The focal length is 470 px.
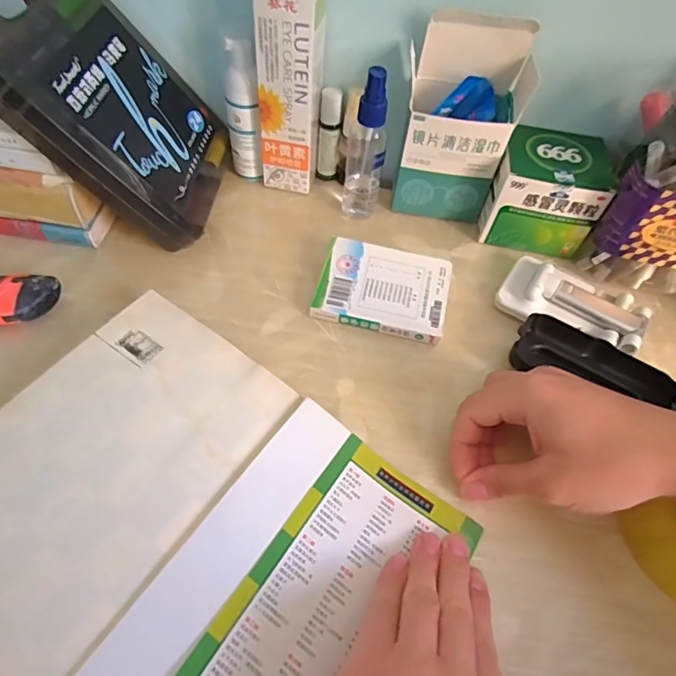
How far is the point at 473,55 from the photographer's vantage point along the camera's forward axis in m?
0.366

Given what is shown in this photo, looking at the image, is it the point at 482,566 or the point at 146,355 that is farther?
the point at 146,355

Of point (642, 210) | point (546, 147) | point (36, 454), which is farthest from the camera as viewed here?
point (546, 147)

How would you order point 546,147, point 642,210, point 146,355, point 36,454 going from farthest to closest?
point 546,147, point 642,210, point 146,355, point 36,454

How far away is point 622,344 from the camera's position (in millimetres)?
354

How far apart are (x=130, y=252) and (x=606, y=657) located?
42.8cm

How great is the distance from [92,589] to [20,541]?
45 millimetres

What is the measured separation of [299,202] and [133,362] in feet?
0.715

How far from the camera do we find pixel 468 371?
1.159 feet

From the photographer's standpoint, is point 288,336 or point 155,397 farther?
point 288,336

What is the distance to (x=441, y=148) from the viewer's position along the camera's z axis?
383mm

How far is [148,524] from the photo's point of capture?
0.832 ft

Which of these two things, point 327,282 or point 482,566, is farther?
point 327,282

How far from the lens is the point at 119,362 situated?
0.993 ft

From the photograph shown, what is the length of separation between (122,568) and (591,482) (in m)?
0.242

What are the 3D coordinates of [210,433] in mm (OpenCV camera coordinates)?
(-78, 58, 289)

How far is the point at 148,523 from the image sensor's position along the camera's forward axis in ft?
0.833

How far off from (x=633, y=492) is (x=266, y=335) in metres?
0.247

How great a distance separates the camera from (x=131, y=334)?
1.041 ft

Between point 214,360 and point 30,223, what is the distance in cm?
20.4

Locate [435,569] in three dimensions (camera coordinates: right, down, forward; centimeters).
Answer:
(5.3, 12.6, 25.8)

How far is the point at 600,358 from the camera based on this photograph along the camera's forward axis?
0.350 m

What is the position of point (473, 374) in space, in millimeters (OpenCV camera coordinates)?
(101, 27, 351)
